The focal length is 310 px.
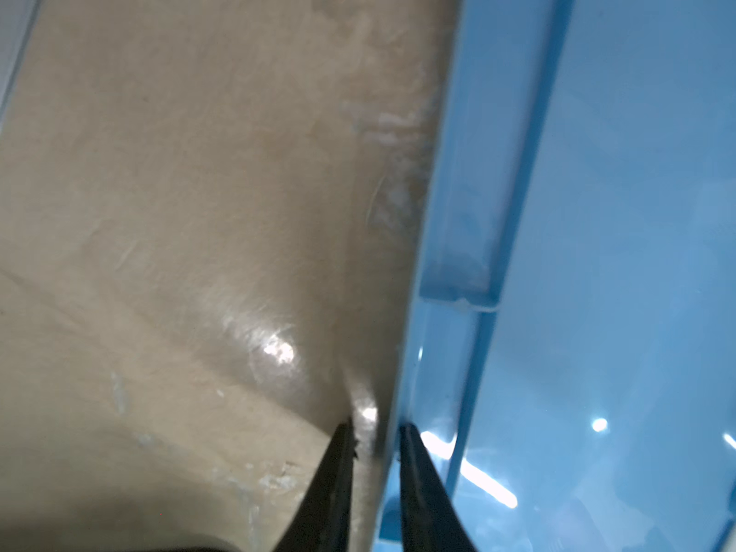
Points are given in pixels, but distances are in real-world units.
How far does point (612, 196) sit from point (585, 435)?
0.064 metres

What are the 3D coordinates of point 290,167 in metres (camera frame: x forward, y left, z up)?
(0.077, 0.019, 0.026)

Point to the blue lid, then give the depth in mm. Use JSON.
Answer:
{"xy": [668, 238], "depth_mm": 73}

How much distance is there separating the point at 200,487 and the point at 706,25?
178 mm

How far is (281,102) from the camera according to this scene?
0.240 ft

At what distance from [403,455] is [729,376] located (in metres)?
0.092

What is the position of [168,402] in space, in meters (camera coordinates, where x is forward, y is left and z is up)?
(0.098, 0.061, -0.036)

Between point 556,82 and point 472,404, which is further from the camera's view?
point 472,404

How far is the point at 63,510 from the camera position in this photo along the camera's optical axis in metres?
0.112

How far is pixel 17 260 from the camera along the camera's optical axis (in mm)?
87

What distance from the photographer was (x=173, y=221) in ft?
0.270

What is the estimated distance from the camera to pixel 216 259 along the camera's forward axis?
0.085 metres

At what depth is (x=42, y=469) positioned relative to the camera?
10.7cm

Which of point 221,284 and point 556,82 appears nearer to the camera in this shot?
point 556,82

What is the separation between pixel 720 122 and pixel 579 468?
0.300ft

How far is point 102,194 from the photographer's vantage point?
8.1 cm

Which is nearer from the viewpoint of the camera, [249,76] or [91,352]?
[249,76]

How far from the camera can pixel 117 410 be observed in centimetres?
10.0
